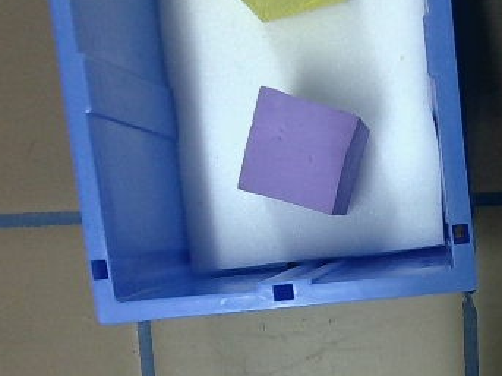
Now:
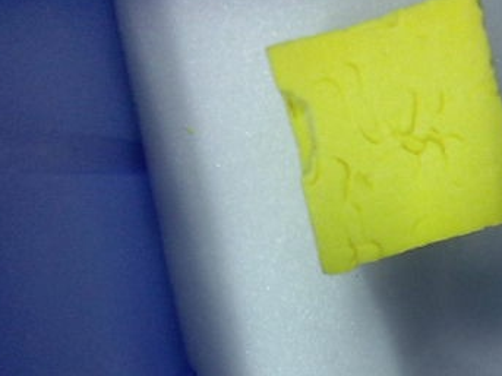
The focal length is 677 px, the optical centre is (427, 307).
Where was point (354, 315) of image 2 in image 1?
[263, 57]
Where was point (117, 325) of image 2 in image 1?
[132, 28]
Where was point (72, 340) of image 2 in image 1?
[110, 14]
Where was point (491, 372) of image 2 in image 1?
[337, 95]
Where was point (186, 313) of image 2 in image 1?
[170, 51]
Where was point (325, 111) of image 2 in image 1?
out of view
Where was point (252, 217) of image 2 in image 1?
out of view
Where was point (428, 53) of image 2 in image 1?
out of view
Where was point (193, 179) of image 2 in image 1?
out of view
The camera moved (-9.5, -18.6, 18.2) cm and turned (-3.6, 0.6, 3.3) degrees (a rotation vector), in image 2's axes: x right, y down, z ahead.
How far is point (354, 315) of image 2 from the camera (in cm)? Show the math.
Match in image 1: (263, 57)
Lens distortion: small
Corrected for the turn = (263, 57) rotated by (3.6, -0.6, -3.3) degrees = (235, 17)
Disparity in y = 17 − 315 = -298 px
Pixels from centre = 17 − 307 = -290 px
Depth = (focal length × move down − pixels from centre × move ahead) / disparity = (677 × (-18.6) − (-290) × 18.2) / (-298) = (-12592.2 − (-5278)) / (-298) = -7314.2 / (-298) = 24.5 cm
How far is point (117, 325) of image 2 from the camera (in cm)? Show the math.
Match in image 1: (132, 28)
Lens distortion: small
Corrected for the turn = (132, 28) rotated by (3.6, -0.6, -3.3) degrees = (98, -6)
Disparity in y = -6 − 325 = -331 px
Pixels from centre = -6 − 307 = -313 px
Depth = (focal length × move down − pixels from centre × move ahead) / disparity = (677 × (-18.6) − (-313) × 18.2) / (-331) = (-12592.2 − (-5696.6)) / (-331) = -6895.6 / (-331) = 20.8 cm
